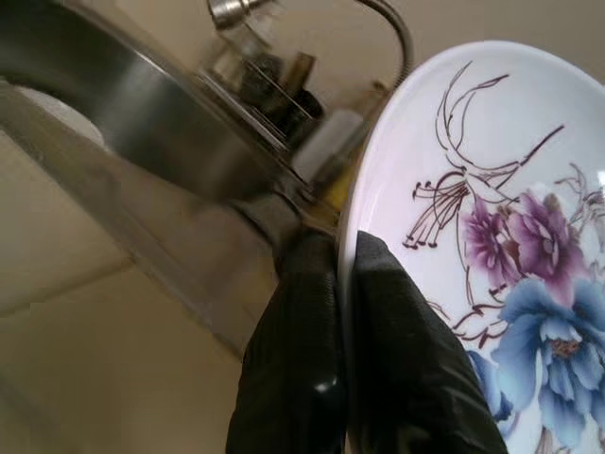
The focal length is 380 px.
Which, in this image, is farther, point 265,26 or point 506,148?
point 265,26

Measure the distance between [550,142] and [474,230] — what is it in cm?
5.0

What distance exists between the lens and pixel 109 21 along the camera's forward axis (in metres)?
0.551

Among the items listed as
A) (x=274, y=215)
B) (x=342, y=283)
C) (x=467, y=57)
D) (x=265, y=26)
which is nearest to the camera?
(x=342, y=283)

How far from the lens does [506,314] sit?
0.439 ft

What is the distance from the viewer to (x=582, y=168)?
149 mm

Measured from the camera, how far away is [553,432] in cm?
12.7

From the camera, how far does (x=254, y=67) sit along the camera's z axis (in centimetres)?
59.4

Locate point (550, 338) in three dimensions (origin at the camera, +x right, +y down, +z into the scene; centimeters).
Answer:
(8.8, 4.1, 13.6)

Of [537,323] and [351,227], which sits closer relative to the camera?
[351,227]

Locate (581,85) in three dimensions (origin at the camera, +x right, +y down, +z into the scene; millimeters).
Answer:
(100, -49, 137)

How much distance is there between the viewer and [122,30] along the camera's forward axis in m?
0.558

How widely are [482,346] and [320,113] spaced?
534mm

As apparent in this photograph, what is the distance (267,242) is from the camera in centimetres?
32.7

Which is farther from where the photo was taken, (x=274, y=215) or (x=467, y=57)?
(x=274, y=215)

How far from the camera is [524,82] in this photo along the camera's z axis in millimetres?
139

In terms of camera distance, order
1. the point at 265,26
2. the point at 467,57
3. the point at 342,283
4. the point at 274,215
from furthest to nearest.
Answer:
the point at 265,26 → the point at 274,215 → the point at 467,57 → the point at 342,283

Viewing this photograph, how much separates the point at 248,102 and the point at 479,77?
52.3 cm

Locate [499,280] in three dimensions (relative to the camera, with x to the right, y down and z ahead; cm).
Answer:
(7.0, 2.1, 13.6)

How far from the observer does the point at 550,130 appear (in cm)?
14.6

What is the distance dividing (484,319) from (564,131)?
0.079 m

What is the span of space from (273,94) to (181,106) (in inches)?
5.53

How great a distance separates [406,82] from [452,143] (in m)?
0.040
